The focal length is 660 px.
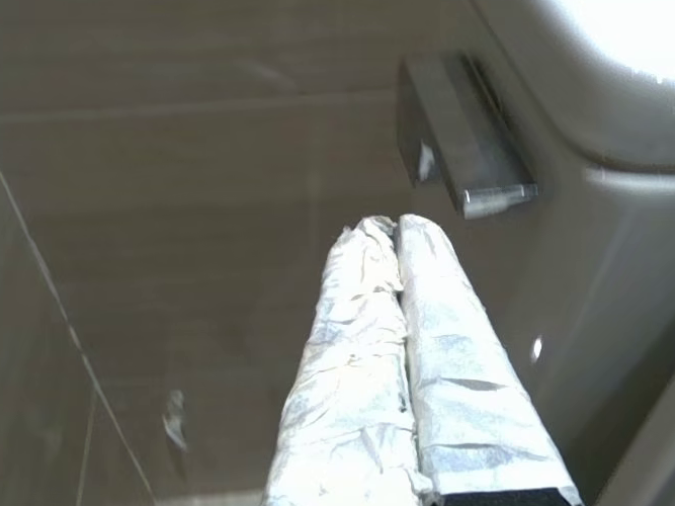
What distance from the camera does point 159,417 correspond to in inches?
27.07

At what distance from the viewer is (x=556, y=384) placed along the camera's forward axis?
0.790ft

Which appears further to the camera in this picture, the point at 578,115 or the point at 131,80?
the point at 131,80

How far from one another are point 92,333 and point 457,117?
1.509 feet

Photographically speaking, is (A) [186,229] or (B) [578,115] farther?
(A) [186,229]

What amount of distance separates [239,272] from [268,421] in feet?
0.791

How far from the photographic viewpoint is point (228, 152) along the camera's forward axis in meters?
0.468

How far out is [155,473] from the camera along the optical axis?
754mm

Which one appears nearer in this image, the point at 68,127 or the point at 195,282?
the point at 68,127

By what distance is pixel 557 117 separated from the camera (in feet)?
0.632

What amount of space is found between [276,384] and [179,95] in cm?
34.3

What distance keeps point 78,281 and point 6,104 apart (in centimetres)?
17.0

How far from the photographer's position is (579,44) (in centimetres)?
18.0

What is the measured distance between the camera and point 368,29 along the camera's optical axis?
420 mm

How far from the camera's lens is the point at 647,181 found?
183 mm

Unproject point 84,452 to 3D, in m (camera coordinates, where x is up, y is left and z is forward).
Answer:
(-0.184, 0.232, 0.592)

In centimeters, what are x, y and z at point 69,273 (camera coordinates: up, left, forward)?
(-1.7, 22.0, 53.4)

